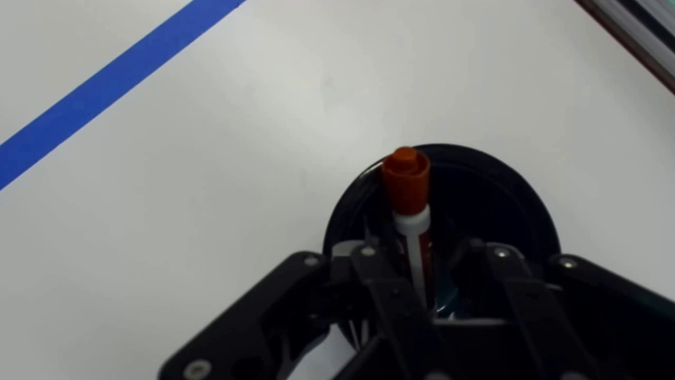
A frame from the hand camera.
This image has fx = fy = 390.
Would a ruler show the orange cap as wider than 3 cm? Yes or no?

No

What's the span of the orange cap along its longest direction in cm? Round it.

Measured along its longest side, the orange cap is about 3 cm.

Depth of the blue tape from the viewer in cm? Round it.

The camera's distance to the blue tape comes out to 25 cm.

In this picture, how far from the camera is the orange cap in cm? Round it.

Along the camera's viewing axis, the orange cap is 15 cm out.

